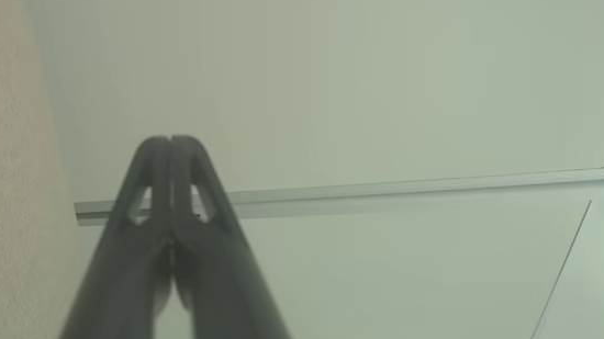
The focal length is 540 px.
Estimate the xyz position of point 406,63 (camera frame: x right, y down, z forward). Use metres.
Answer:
(0.123, -0.129, 0.677)

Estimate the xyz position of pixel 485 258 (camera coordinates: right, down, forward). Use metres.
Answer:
(0.263, 0.128, 0.880)

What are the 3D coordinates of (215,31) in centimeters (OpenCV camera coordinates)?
(-10.1, -16.5, 62.6)

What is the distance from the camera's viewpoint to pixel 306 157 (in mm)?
735

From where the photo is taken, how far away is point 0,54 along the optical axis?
32.3 centimetres

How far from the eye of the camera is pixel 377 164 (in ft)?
2.47

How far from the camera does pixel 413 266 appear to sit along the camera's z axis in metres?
0.87

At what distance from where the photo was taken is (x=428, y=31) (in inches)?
25.82

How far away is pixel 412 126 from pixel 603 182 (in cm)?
28.6

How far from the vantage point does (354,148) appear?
0.74 meters

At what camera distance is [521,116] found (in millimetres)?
740

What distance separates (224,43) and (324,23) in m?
0.12

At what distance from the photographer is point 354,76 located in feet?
2.24

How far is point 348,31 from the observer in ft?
2.12
